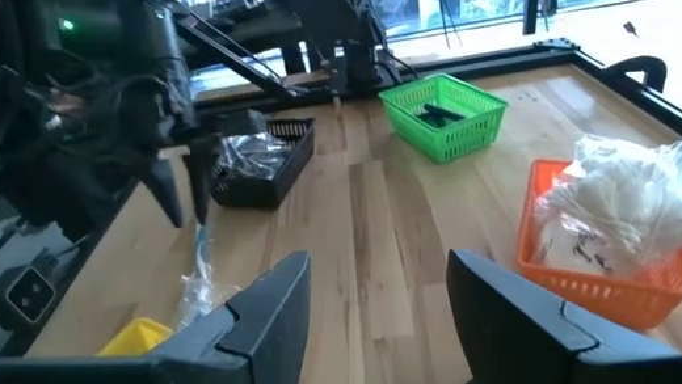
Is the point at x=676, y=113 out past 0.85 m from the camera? no
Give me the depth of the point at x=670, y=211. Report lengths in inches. 11.7 in
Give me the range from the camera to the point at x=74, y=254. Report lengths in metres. 0.494 m
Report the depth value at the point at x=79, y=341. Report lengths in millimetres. 392 mm
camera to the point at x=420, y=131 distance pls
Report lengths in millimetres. 536 mm
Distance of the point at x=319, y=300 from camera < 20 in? yes
